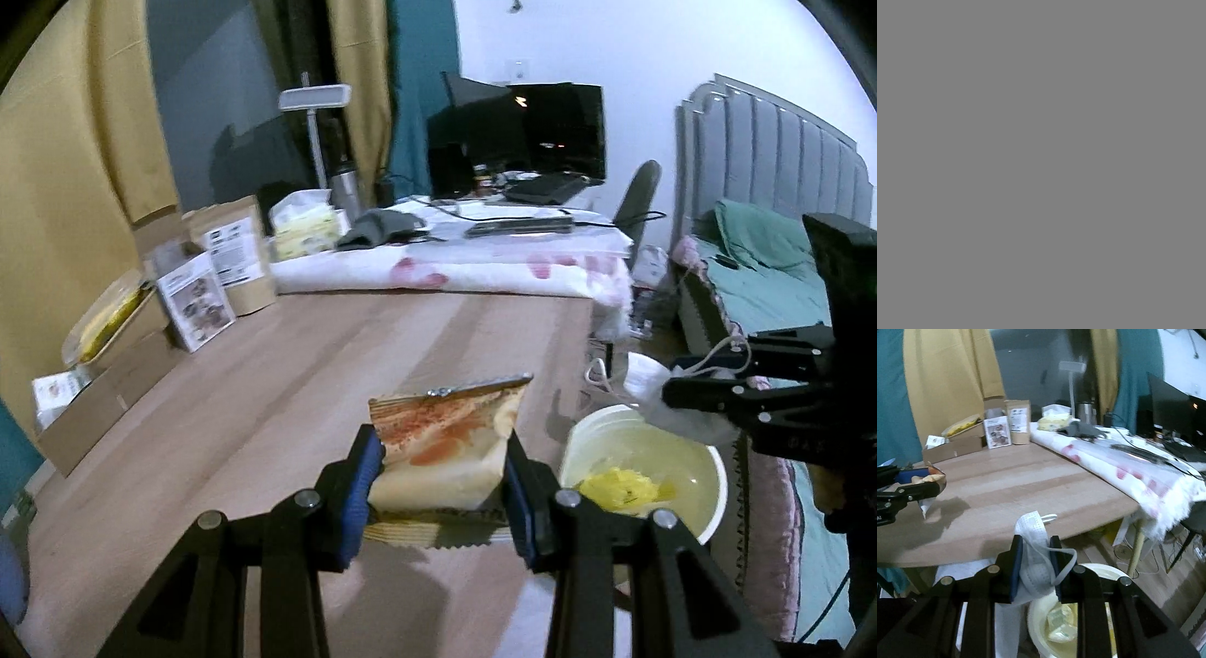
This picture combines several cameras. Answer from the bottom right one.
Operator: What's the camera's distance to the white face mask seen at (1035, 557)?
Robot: 10.2cm.
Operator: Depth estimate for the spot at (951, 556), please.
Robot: 17.9cm.
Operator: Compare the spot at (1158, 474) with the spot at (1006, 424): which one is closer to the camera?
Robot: The spot at (1158, 474).
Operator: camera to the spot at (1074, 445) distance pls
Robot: 41.1cm.
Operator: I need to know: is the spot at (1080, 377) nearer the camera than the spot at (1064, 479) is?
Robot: No.
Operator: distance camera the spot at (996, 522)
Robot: 23.9cm.
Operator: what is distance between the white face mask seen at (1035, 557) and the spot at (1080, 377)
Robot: 95.3cm.
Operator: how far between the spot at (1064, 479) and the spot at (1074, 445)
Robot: 13.3cm.
